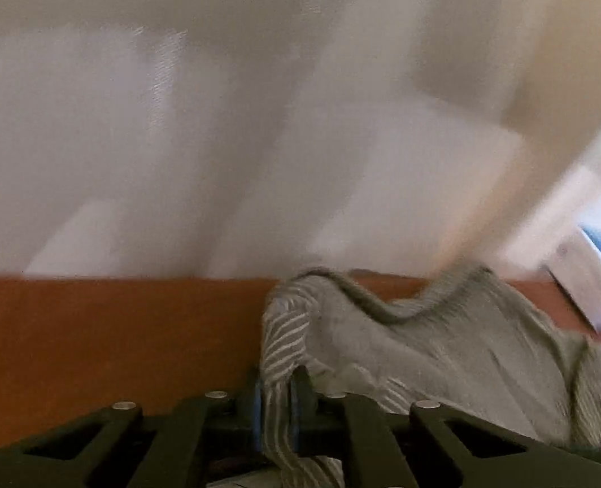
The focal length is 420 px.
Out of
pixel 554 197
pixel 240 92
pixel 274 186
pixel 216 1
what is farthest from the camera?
pixel 554 197

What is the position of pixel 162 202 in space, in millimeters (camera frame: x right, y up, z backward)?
(-58, 18, -171)

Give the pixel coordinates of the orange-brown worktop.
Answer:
[29, 344]

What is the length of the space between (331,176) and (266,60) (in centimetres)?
6.9

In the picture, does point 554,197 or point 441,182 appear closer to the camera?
point 441,182

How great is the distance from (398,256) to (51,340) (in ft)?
0.665

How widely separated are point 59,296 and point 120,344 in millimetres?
38

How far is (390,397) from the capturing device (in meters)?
0.164

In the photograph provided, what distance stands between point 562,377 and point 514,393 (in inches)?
2.75

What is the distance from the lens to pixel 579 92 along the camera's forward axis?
20.1cm

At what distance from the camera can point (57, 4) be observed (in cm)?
9.5

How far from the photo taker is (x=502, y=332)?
0.790 feet

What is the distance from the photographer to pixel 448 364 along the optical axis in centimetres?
20.2

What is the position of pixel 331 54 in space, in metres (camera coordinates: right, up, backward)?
(0.012, 0.070, -0.145)

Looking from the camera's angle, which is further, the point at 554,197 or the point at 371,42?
the point at 554,197

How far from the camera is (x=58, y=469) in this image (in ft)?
0.192

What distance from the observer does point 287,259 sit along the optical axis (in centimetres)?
22.6

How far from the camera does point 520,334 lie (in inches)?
9.69
